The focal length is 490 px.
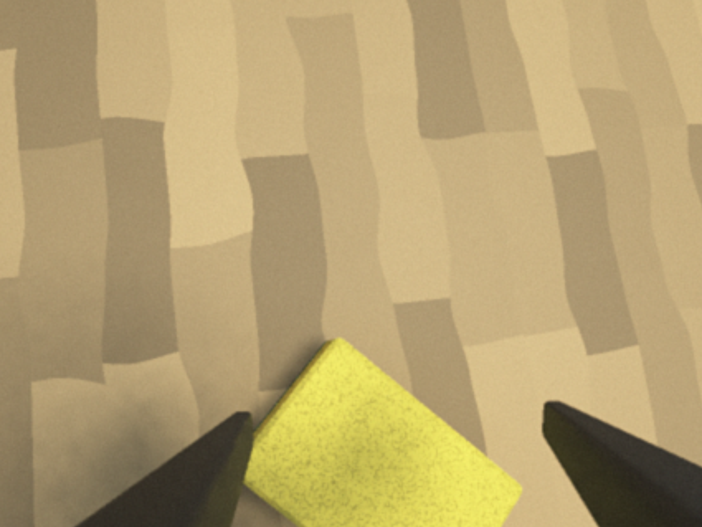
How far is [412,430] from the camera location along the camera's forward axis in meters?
0.180

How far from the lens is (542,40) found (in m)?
0.259

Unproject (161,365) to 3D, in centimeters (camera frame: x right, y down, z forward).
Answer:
(-7.5, 4.1, 19.6)

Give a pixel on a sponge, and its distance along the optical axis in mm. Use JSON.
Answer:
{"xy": [380, 481], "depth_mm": 175}

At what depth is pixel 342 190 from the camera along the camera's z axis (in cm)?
22.4

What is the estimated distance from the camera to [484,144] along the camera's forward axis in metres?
0.241

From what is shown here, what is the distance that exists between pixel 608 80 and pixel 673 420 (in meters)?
0.176

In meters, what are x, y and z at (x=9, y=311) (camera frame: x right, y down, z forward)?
(-0.131, 0.018, 0.190)

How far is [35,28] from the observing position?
0.695ft

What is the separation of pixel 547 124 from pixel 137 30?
0.199 metres

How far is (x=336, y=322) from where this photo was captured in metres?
0.212

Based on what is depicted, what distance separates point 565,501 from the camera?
216 mm

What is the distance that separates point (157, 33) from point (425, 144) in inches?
5.13

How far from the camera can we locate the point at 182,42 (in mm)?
223

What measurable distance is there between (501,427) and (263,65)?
196 millimetres
